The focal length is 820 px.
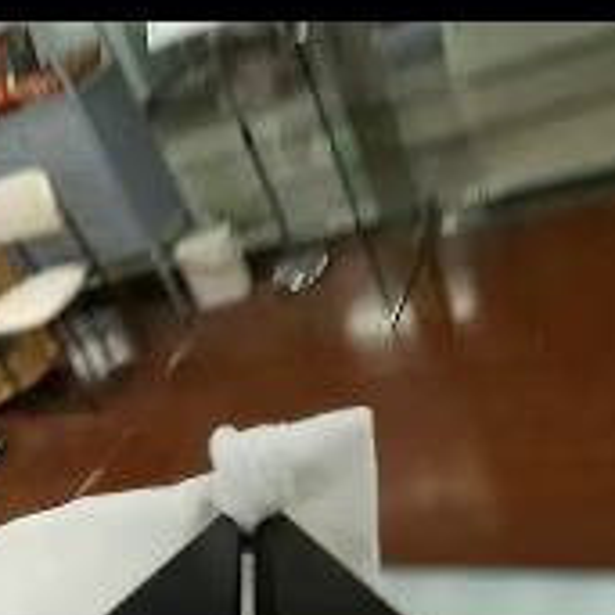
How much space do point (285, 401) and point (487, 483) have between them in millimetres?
649

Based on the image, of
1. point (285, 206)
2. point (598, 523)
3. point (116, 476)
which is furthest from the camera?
point (285, 206)

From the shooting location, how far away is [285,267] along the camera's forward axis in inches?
107.61

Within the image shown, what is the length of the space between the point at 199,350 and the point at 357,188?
68.6cm

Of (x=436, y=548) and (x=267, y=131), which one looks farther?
(x=267, y=131)

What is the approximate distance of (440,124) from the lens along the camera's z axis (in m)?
2.571

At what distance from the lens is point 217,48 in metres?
2.566

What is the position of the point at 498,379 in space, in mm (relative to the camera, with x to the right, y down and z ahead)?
(410, 157, 1811)

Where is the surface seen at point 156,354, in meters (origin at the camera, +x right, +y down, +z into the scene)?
(-0.481, 0.148, 2.597)

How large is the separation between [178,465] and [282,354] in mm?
431

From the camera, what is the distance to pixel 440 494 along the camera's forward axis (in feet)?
5.150

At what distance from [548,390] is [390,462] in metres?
0.355

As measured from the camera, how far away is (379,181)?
2.564 m

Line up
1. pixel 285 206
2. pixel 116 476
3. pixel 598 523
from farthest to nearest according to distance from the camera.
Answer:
pixel 285 206, pixel 116 476, pixel 598 523

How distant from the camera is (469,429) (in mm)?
1701

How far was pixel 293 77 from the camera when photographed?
2.543 meters

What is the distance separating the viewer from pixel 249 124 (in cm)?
268.5

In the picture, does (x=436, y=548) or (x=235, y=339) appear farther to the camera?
(x=235, y=339)

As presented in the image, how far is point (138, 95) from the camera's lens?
275.0 cm

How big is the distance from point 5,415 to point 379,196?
4.664 ft

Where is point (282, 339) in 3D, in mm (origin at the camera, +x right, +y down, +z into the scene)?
(-71, 91, 2326)

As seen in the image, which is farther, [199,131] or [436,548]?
[199,131]

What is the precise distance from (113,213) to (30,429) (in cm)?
76.2
